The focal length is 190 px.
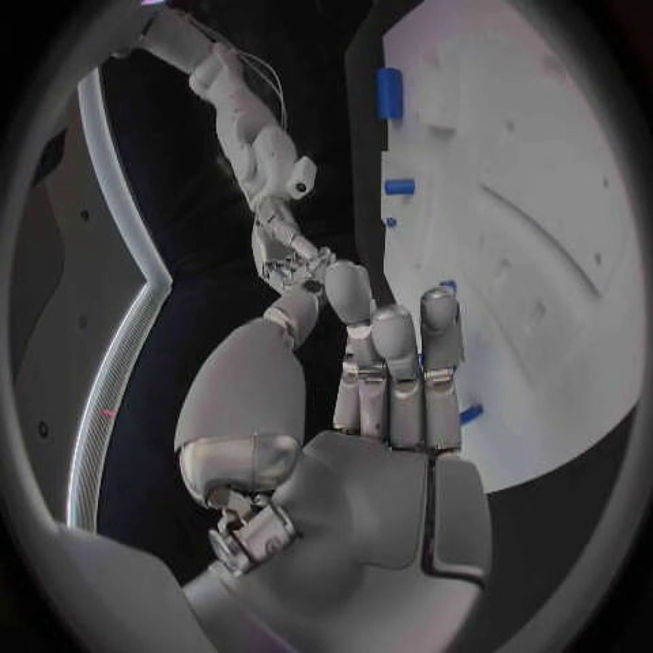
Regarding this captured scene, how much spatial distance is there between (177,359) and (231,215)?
83.1 centimetres

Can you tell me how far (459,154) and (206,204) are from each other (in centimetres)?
133.9

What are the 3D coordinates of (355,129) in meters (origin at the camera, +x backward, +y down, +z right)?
(-0.434, -0.483, 0.079)

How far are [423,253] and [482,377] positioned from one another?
0.147m

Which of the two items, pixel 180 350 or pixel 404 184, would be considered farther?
pixel 180 350

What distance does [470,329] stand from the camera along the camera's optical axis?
0.492 ft

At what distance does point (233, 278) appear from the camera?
1.178 metres

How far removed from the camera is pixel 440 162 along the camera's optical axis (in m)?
0.142

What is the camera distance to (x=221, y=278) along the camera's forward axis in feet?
3.946

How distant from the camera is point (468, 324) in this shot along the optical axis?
15.2cm

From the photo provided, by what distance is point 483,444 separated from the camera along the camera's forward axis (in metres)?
0.131

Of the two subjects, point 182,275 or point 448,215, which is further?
point 182,275

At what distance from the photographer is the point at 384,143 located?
0.272 metres

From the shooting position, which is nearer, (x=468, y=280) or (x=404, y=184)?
(x=468, y=280)

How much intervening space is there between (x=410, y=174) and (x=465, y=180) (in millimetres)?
95

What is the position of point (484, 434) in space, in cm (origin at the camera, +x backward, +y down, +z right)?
(-13.0, 8.4, 15.2)

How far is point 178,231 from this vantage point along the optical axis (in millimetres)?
1026
